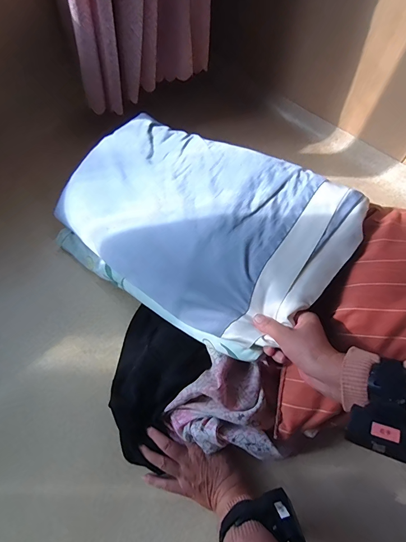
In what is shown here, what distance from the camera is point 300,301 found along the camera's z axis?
0.440 metres

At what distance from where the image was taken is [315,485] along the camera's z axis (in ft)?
1.716

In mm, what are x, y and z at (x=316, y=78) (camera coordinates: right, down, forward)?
(281, -474, 799)

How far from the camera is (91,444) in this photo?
53.3 cm

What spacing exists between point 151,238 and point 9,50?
2.043 feet

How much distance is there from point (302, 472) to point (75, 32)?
0.925 m

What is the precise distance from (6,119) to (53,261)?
0.358 meters

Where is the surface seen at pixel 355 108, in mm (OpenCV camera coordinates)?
(368, -393, 783)

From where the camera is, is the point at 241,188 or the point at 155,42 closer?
the point at 241,188

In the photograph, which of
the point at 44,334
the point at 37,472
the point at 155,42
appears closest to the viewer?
the point at 37,472

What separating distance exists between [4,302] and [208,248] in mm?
430

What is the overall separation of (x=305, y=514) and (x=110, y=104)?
0.916 meters

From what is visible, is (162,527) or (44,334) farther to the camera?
(44,334)

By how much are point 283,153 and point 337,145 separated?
0.140 metres

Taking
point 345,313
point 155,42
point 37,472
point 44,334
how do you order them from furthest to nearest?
1. point 155,42
2. point 44,334
3. point 37,472
4. point 345,313

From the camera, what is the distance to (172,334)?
1.815ft

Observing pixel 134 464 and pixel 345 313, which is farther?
pixel 134 464

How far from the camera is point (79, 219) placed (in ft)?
1.963

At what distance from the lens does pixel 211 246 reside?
19.15 inches

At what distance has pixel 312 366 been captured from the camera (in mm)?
379

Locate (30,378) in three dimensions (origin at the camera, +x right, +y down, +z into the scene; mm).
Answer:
(-307, 191, 577)

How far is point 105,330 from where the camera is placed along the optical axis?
627mm

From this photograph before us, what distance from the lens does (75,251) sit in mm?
681
